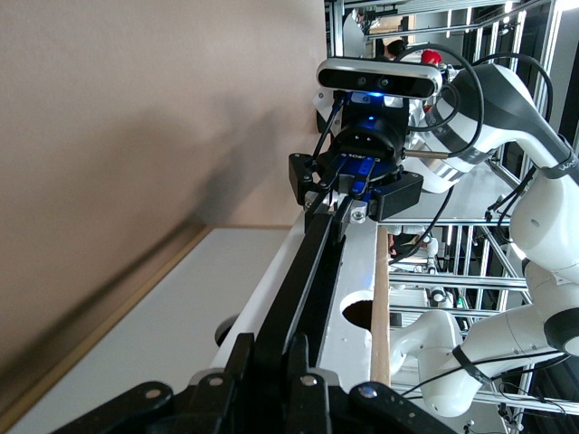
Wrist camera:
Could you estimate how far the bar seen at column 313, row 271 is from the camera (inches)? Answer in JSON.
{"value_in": 7.8}
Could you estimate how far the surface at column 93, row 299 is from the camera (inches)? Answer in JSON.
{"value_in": 10.2}
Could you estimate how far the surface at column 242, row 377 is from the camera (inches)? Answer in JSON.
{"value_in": 5.0}
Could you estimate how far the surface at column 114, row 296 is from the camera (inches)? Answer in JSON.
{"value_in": 11.0}
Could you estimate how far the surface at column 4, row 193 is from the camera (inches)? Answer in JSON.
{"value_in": 7.8}
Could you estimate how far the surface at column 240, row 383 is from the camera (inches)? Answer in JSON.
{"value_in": 5.0}
